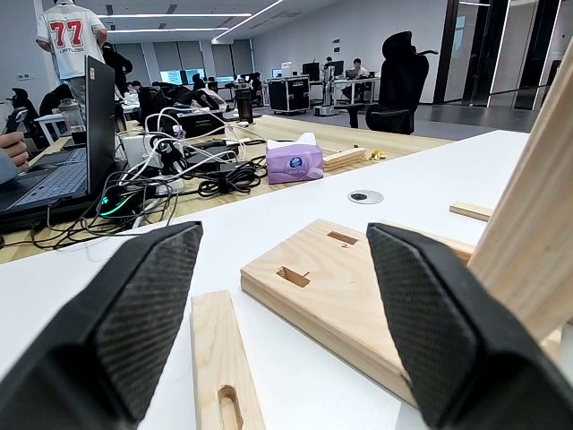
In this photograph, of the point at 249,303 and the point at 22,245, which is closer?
the point at 249,303

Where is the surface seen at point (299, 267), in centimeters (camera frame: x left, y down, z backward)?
(-1.5, 4.5, -26.4)

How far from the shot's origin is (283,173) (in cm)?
56.8

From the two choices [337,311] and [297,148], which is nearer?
[337,311]

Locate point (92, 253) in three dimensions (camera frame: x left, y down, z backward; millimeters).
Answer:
(270, 45, -382)

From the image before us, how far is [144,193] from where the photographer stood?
0.497 m

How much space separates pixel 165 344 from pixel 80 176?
731 mm

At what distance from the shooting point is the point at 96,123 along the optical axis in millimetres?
516

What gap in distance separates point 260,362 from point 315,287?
7.5 centimetres

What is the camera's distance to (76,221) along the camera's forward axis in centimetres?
46.4

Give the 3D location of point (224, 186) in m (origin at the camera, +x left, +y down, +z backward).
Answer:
(0.125, -0.073, -0.564)

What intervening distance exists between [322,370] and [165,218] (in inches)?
15.34

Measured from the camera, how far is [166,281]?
0.239 feet

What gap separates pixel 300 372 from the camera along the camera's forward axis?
0.647 feet

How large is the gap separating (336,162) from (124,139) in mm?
489

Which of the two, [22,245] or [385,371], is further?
[22,245]

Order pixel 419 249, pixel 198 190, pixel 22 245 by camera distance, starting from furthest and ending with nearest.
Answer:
1. pixel 198 190
2. pixel 22 245
3. pixel 419 249

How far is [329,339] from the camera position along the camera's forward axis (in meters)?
0.203

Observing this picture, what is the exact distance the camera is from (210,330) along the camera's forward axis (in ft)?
0.707

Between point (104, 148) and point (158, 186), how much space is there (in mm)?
164

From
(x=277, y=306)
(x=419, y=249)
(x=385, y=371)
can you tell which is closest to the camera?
(x=419, y=249)

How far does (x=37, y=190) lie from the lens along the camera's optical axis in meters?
0.566

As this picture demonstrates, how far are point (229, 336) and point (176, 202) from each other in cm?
39.1
